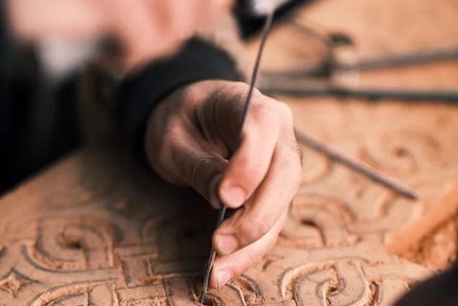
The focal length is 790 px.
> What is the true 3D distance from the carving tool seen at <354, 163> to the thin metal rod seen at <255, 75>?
7.9 inches
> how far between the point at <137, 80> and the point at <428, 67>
12.0 inches
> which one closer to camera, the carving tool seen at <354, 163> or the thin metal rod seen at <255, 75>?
the thin metal rod
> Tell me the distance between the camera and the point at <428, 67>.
29.5 inches
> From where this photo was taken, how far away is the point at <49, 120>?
30.5 inches
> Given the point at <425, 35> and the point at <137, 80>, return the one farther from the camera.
the point at <425, 35>
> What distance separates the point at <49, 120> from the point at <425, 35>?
15.2 inches
